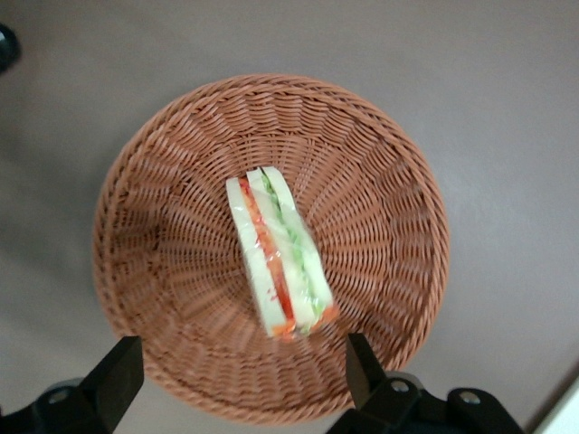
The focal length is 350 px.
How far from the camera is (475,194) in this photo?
0.336 meters

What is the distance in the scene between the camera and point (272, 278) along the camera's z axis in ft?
0.748

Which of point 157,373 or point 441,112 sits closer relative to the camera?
point 157,373

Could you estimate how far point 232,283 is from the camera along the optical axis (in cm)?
32.2

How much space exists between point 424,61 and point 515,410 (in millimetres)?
369

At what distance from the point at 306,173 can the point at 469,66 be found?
0.180 meters

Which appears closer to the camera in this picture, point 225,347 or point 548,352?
point 225,347

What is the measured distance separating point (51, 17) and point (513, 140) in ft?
1.415

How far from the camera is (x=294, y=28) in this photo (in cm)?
31.1

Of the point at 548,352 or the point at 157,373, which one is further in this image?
the point at 548,352

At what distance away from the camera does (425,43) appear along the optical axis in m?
0.315

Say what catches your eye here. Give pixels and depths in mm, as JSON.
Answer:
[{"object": "basket", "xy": [181, 181], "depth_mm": 316}, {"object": "sandwich", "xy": [276, 255], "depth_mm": 238}]

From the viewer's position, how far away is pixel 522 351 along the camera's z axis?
14.21 inches

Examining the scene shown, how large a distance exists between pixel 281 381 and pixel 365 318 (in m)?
0.098

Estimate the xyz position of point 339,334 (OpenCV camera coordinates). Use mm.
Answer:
(46, 108, 336)

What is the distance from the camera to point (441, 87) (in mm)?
321

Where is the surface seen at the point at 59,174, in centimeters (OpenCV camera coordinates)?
(-21.6, -4.3, 32.4)

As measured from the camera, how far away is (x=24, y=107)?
1.031 feet
